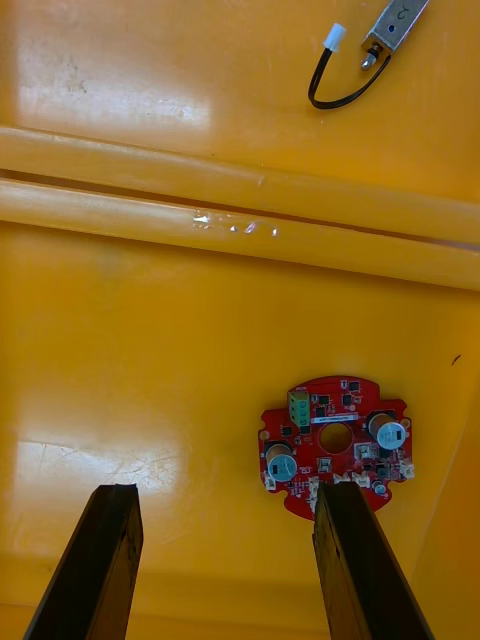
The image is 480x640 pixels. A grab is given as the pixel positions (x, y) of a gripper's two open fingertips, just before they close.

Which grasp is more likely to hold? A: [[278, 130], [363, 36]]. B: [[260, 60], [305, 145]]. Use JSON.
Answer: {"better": "A", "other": "slips"}

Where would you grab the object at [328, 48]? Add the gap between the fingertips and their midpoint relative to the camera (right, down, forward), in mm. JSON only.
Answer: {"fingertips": [[278, 94], [353, 71]], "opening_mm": 36, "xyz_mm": [40, -106, 182]}

